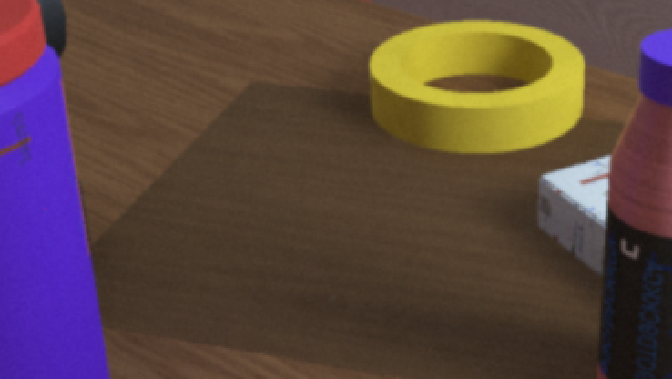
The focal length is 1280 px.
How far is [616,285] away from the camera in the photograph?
40.5cm

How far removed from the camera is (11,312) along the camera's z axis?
0.393 m

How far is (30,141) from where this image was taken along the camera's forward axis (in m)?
0.378

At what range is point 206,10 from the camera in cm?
77.9

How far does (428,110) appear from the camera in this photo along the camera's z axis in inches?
23.52

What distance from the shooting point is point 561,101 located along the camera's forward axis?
1.981ft

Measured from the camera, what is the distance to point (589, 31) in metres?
1.889
